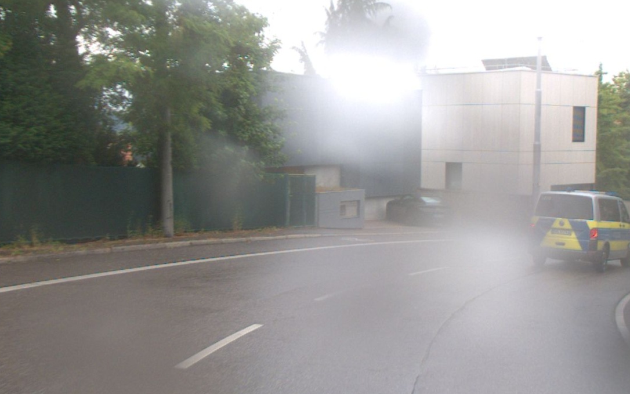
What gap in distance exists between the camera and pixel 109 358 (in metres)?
8.49

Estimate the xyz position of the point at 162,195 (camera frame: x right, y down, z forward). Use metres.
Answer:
(-4.12, -0.05, 25.12)

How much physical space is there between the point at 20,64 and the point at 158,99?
5.46 m

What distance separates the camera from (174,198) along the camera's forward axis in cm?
2530

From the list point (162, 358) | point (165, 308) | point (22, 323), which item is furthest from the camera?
point (165, 308)

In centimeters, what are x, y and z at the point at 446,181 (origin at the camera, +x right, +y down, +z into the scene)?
(699, -79, 5018)

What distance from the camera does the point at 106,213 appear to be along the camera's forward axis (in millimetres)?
23239

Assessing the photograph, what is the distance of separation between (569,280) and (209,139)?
11.4 meters

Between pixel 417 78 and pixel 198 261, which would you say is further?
pixel 417 78

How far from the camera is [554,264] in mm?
24842

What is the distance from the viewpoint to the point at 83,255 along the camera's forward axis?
19.1 meters

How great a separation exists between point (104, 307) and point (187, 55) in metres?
9.96

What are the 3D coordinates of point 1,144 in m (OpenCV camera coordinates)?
(-6.40, -1.02, 18.96)

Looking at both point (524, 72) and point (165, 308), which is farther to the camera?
point (524, 72)

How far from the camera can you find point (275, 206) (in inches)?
1212

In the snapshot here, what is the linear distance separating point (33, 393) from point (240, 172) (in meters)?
21.1

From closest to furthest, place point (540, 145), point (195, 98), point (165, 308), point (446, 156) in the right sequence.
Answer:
1. point (165, 308)
2. point (195, 98)
3. point (540, 145)
4. point (446, 156)

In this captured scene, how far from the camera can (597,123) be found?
178 feet

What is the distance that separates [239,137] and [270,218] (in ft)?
12.4

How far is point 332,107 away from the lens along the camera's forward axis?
39.6 m

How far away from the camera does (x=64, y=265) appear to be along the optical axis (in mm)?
17120

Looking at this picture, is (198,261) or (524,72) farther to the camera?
(524,72)

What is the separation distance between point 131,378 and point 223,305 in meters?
5.06
